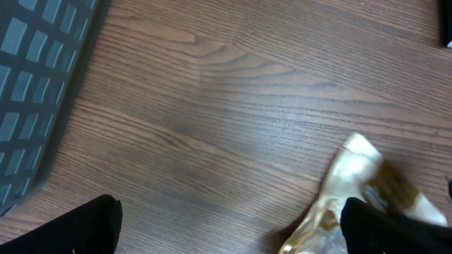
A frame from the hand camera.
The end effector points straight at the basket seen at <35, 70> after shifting 0.167 meters left and 0.029 meters up.
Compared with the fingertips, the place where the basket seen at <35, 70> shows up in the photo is higher.
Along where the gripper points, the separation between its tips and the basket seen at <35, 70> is 0.129 meters.
